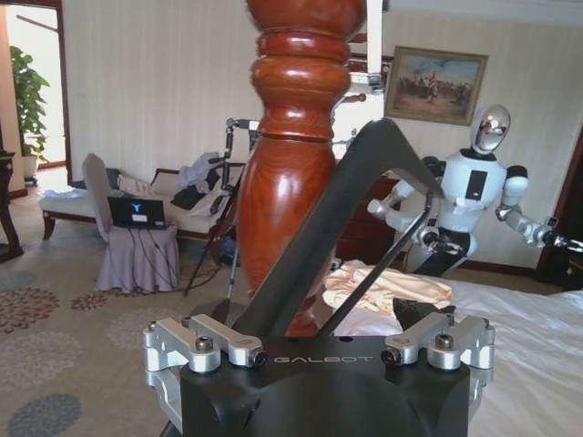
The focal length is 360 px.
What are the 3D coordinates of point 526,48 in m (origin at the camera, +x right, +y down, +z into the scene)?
(2.045, -1.541, 3.127)

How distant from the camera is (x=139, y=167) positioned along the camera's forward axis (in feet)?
12.124

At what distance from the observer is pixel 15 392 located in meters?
1.559

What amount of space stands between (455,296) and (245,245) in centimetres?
149.8

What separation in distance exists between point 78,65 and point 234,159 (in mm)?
1789

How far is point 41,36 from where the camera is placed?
3635 mm

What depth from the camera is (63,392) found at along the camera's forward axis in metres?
1.583

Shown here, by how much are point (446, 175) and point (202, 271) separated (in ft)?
6.609

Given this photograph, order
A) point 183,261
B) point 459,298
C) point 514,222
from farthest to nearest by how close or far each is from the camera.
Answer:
point 183,261
point 514,222
point 459,298

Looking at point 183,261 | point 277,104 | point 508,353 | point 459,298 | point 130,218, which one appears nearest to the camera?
point 277,104

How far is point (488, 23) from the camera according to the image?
121.98 inches

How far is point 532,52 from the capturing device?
3.129 meters

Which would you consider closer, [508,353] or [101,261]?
[508,353]

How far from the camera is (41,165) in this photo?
5069 millimetres

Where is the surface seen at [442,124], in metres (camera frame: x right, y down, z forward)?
(1.396, -0.934, 3.350)

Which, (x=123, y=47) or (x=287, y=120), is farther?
(x=123, y=47)

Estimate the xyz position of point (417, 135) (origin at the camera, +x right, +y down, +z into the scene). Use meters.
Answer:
(1.179, -0.841, 3.394)

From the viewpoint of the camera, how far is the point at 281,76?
236mm

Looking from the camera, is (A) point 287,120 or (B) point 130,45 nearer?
(A) point 287,120

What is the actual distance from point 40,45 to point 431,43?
3.875 meters

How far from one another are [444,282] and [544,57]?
274.1 centimetres

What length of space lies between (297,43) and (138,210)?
243.6 cm

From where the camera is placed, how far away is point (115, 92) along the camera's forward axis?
3530 mm
